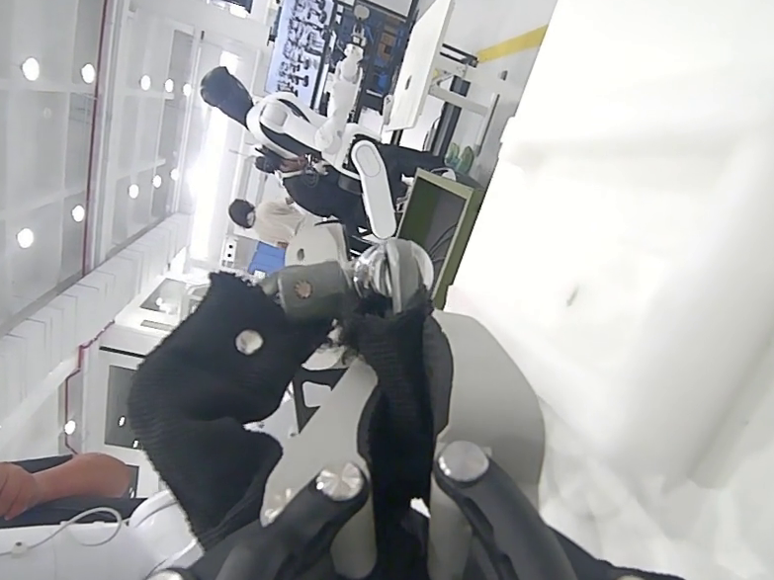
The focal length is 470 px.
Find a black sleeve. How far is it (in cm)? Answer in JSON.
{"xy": [194, 390], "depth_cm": 11.0}
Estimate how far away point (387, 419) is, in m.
0.122
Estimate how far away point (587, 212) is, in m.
0.304
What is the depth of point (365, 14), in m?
4.371
